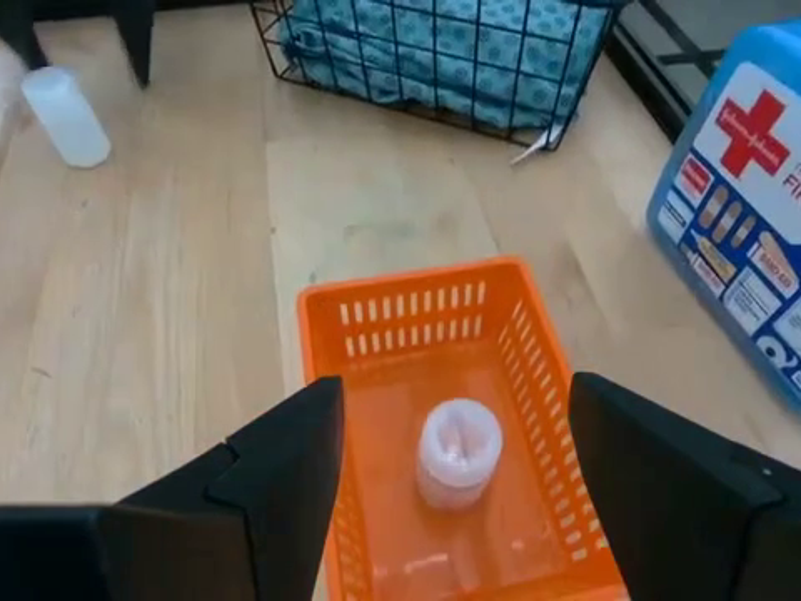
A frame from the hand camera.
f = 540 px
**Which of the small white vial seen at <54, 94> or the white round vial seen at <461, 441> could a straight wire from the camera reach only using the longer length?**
the small white vial

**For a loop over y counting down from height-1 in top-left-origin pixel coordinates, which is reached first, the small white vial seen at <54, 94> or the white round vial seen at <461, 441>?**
the white round vial

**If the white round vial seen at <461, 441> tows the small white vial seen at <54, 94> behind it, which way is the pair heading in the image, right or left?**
right

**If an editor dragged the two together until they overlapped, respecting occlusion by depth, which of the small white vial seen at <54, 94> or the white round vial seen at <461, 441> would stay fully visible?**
the white round vial

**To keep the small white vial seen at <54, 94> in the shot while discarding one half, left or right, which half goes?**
right

